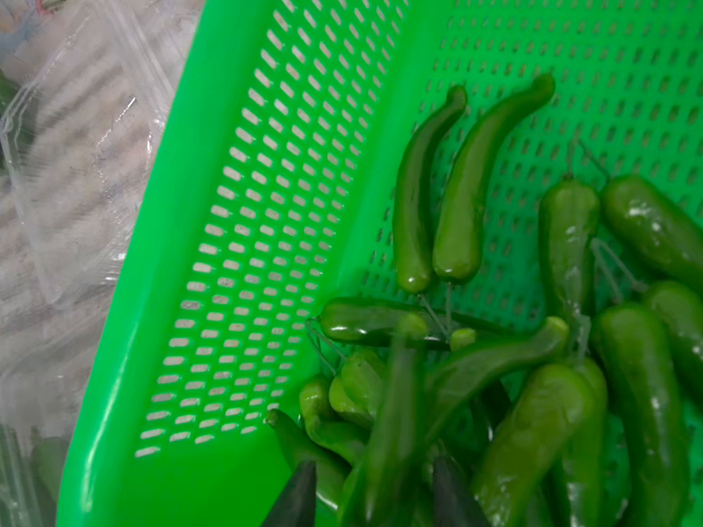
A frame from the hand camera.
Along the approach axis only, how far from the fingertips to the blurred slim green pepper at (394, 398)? Still 1.6 cm.
